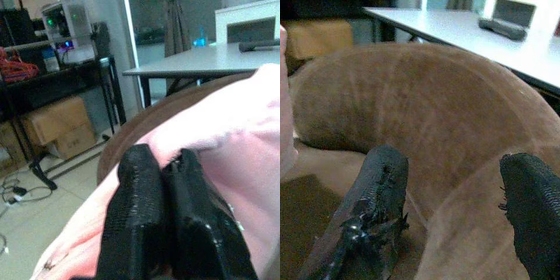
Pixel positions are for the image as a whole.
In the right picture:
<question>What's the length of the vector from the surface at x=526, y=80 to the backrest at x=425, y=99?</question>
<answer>Approximately 0.248 meters.</answer>
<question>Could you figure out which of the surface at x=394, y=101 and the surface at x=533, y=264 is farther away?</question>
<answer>The surface at x=394, y=101.</answer>
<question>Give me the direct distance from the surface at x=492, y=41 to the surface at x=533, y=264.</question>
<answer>Approximately 0.823 meters.</answer>
